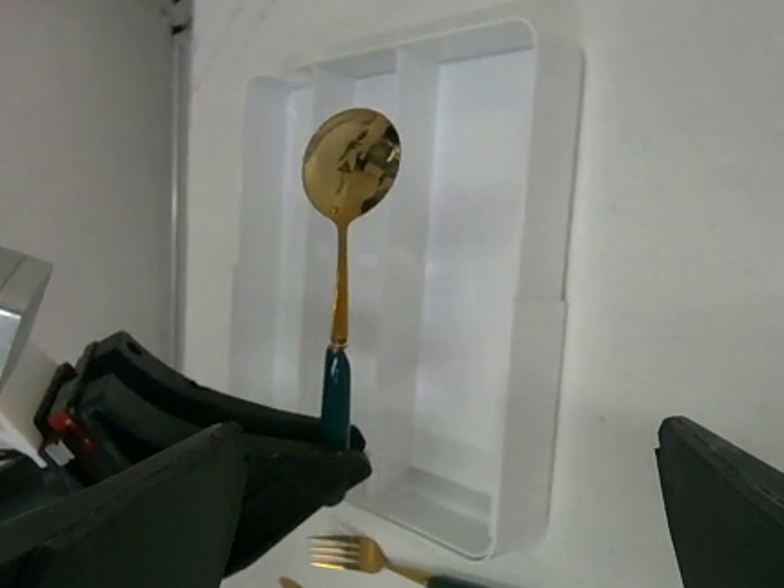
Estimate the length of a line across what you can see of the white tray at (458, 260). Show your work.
True size ≈ 26.7 cm
Opposite edges: (385, 515), (417, 41)
Size in the image = √((417 - 385)² + (515 - 41)²) = 475 px
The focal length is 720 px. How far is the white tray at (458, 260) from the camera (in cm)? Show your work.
Distance from the camera = focal length · true size / size in the image = 720 · 26.7 / 475 = 40.5 cm
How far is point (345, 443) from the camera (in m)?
0.328
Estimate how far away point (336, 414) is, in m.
0.323
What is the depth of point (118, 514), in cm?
9.7
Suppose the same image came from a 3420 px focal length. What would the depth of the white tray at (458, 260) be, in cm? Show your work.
Distance from the camera = focal length · true size / size in the image = 3420 · 26.7 / 475 = 192.2 cm
